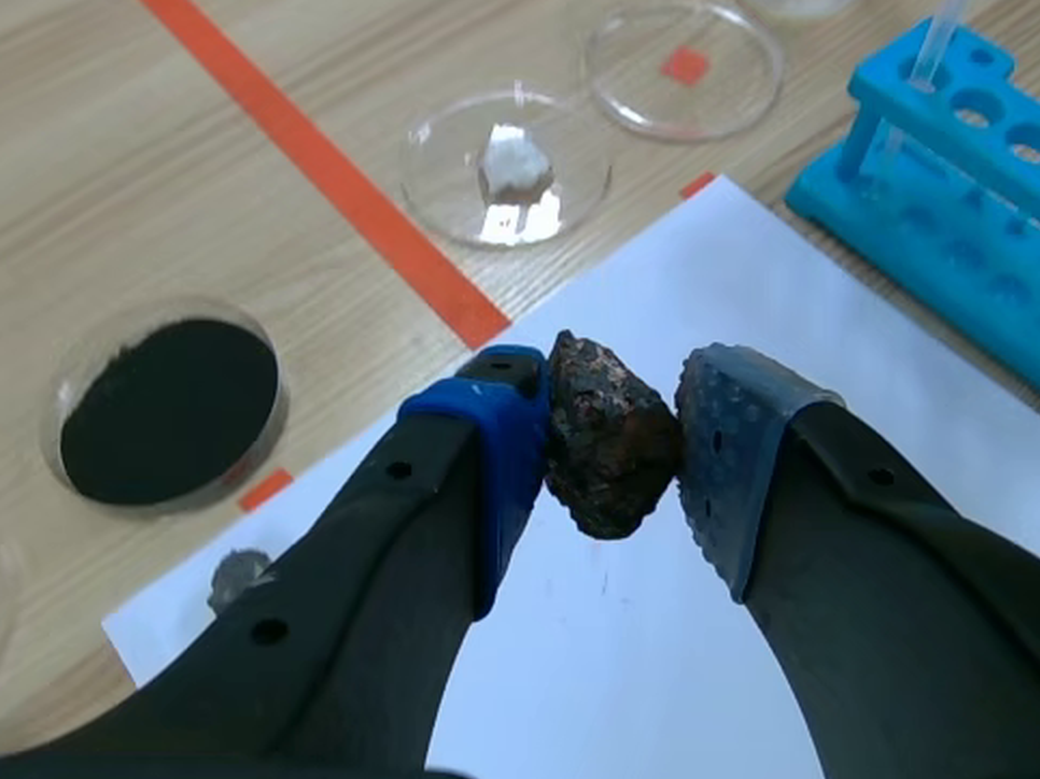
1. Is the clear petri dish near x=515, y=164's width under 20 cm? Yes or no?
Yes.
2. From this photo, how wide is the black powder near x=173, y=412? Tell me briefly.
It measures about 8.1 cm.
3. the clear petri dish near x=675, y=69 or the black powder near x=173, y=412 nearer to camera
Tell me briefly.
The nearer one is the black powder.
